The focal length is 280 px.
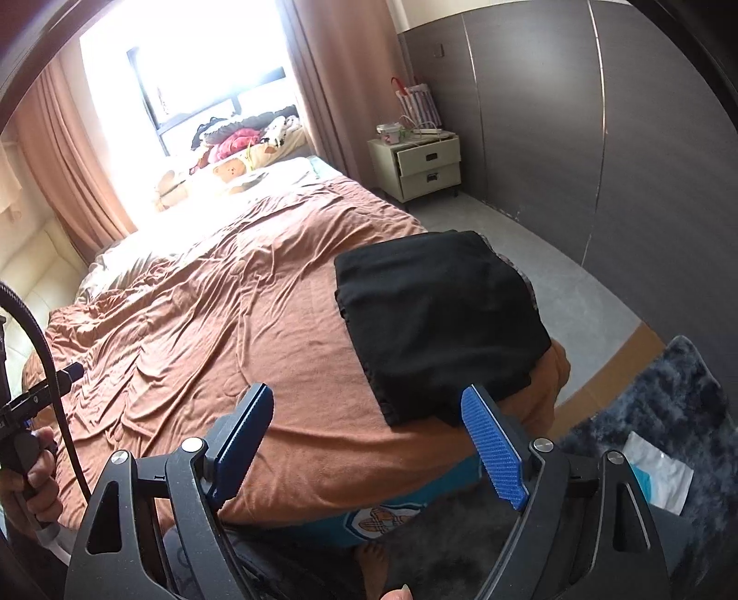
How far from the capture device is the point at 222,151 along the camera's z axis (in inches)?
62.19

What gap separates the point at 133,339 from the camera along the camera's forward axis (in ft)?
2.164

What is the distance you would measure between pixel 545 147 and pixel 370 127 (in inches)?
48.14

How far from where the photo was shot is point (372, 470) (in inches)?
12.47

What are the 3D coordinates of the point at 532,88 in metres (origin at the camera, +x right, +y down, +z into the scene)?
(0.699, -0.948, 0.812)

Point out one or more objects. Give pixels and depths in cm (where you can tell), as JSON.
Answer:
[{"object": "cream nightstand", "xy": [427, 166], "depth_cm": 158.0}, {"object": "dark shaggy rug", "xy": [669, 415]}, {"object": "white packet", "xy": [655, 471]}]

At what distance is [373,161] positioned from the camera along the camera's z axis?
68.44 inches

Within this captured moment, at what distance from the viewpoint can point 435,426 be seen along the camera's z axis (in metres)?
0.330

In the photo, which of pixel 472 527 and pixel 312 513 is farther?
pixel 472 527

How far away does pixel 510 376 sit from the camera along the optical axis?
317mm

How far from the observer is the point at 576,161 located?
85.1 centimetres

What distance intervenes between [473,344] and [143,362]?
73.4 centimetres

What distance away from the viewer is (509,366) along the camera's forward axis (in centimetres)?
32.4

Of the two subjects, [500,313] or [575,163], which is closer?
[500,313]

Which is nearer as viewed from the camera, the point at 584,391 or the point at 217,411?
the point at 217,411

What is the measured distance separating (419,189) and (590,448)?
63.80 inches

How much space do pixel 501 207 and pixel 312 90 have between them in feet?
4.543

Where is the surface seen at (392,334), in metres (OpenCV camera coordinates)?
(0.030, 0.028, 0.365)
